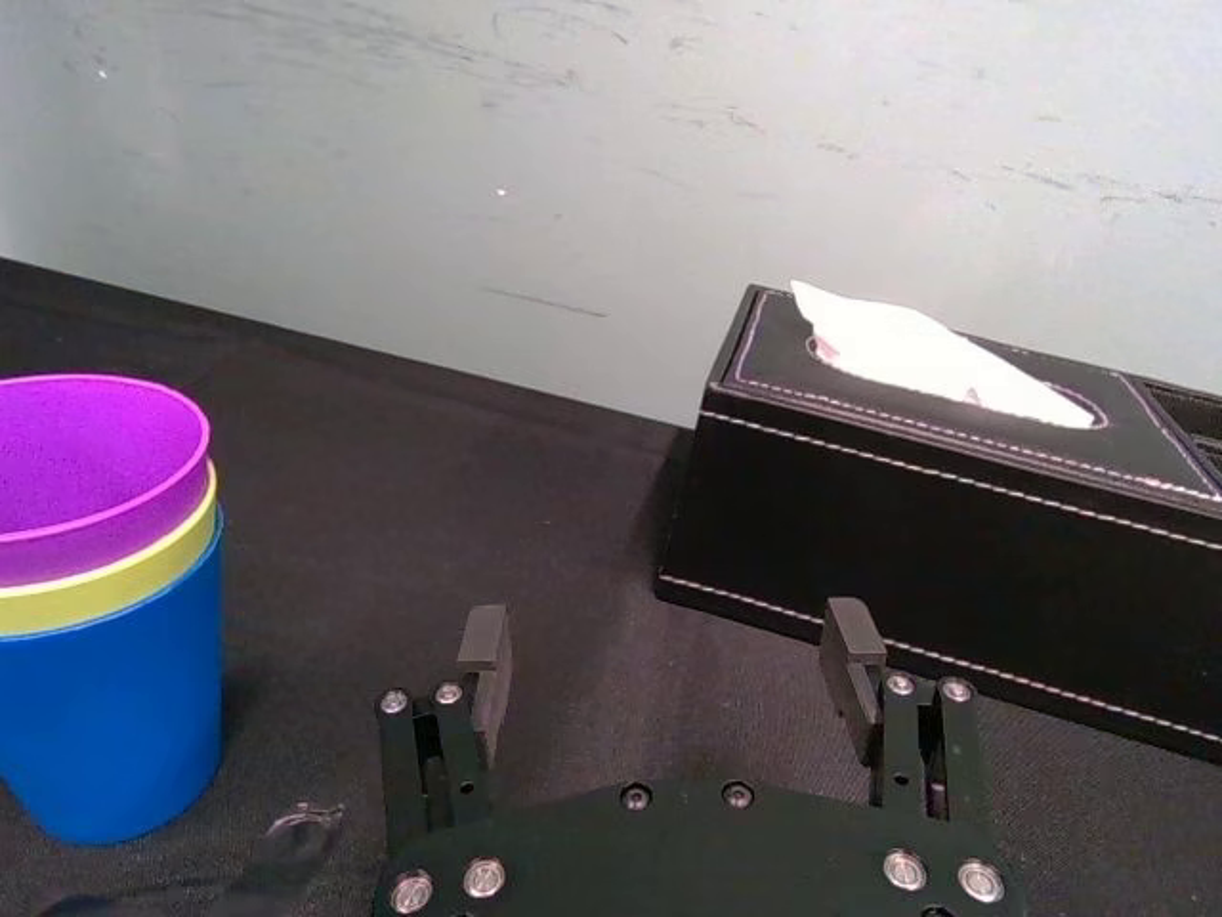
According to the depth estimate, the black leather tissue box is 249 millimetres from the camera.
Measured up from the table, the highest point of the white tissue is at 111 millimetres.
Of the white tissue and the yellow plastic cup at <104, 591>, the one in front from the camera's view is the yellow plastic cup.
